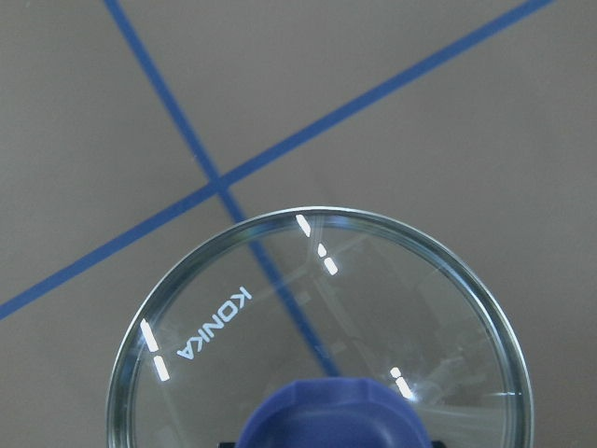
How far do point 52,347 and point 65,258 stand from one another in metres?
0.071

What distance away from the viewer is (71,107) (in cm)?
33.9

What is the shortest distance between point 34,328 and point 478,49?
40.5 centimetres

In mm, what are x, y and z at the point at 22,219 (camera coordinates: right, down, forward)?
(-217, -5, 341)

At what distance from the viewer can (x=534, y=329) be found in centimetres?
32.1

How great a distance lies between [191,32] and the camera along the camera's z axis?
13.19 inches

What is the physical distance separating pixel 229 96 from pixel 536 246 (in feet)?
0.846

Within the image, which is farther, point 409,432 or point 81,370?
point 81,370

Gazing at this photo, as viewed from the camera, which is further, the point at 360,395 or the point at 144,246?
the point at 144,246

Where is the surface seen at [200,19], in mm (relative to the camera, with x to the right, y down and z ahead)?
(-76, -160, 335)

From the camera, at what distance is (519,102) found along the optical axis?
0.323m

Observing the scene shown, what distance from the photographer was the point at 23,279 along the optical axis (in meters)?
0.340

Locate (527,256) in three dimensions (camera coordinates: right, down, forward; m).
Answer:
(0.170, 0.023, 0.322)

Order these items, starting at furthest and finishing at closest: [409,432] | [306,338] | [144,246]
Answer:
[144,246] > [306,338] > [409,432]

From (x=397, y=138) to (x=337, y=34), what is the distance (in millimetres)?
92

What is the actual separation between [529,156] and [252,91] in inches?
8.42

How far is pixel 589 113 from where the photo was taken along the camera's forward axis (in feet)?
1.051

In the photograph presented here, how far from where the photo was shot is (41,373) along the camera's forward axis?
33.9 cm

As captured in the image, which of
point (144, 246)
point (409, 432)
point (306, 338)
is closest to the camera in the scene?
point (409, 432)

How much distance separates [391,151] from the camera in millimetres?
327

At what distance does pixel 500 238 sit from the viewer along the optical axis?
1.058 feet

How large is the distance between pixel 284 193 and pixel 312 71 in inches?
3.76

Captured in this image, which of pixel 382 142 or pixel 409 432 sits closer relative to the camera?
pixel 409 432
